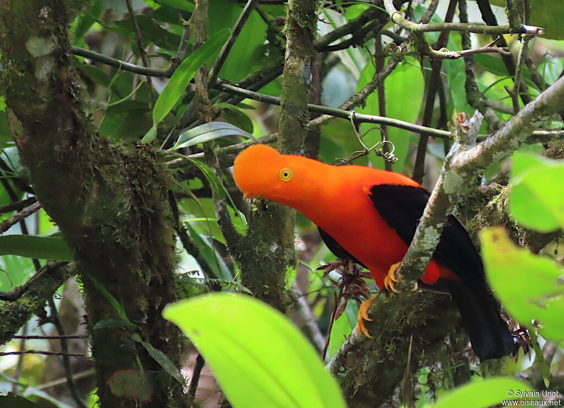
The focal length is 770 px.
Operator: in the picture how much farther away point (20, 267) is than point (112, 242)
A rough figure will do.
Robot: 25 cm
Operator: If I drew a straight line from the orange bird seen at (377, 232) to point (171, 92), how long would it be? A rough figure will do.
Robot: 21 cm
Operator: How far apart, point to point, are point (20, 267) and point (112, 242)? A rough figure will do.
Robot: 30 cm
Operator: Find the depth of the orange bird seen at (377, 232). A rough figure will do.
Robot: 67 cm
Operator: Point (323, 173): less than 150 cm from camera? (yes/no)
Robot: Yes
